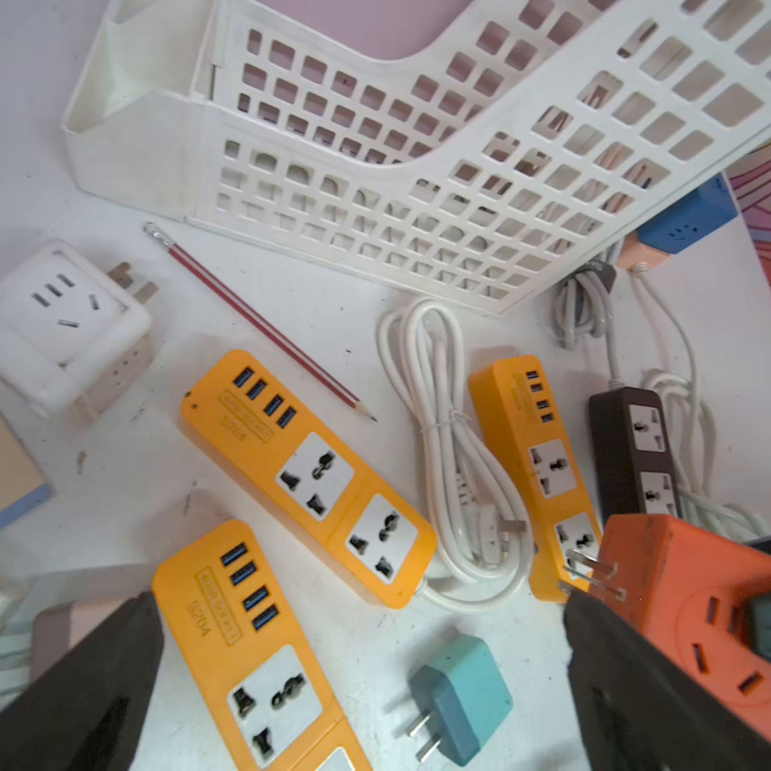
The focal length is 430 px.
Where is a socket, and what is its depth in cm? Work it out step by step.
Position in the image: (246, 419)
Edges: (202, 378), (419, 585)
Size in the image = sqrt((419 - 202)**2 + (585 - 378)**2) = 300 px
Physical size ~ 15.8 cm
Distance from the camera = focal length * physical size / size in the image = 430 * 15.8 / 300 = 22.6 cm
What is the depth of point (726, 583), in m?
0.139
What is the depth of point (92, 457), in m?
0.222
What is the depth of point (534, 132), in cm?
21.0
